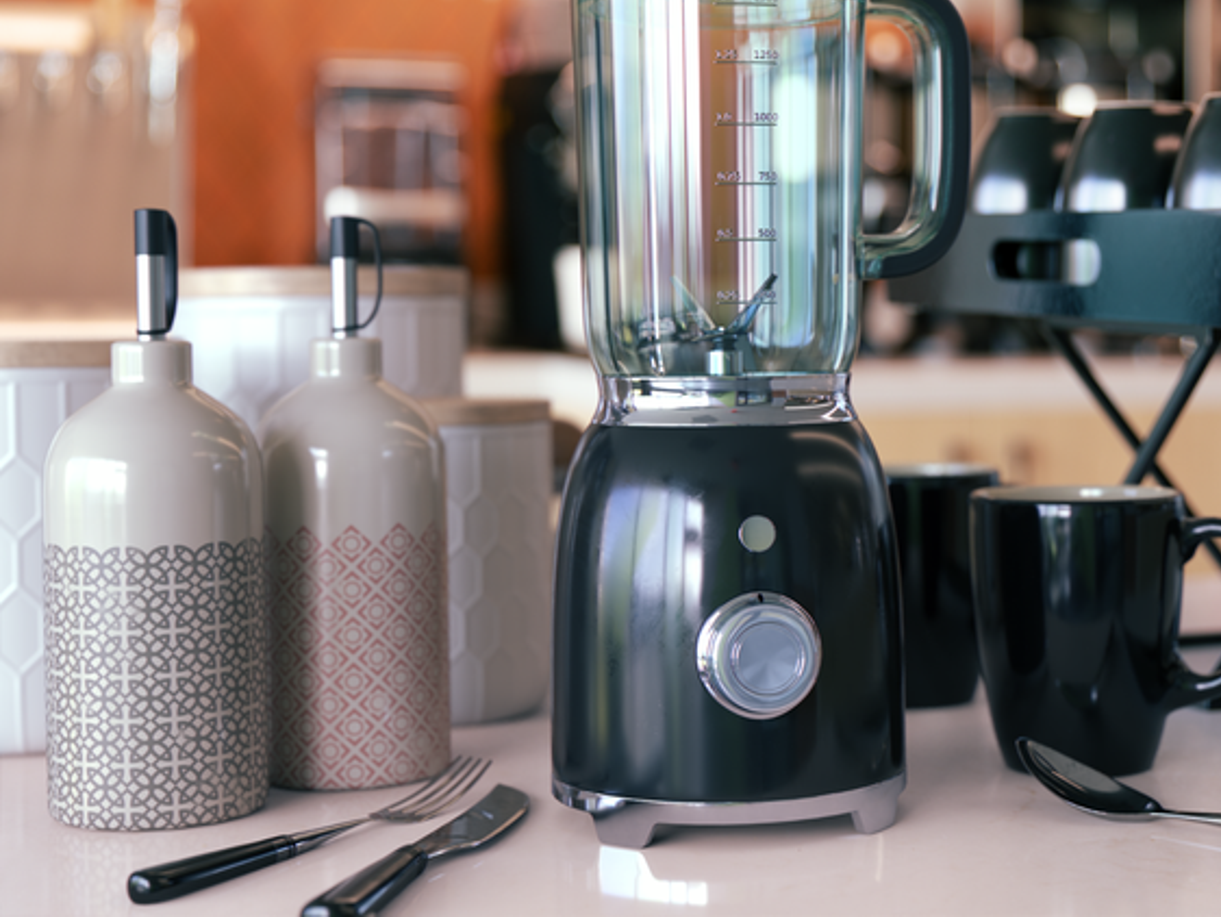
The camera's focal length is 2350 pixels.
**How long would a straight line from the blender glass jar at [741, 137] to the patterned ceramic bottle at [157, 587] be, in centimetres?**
About 31.7 centimetres.

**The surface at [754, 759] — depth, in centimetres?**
About 95.1 centimetres.

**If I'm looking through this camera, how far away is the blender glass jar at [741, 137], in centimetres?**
Close to 104.7 centimetres.

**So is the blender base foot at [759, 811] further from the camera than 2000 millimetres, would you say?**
No

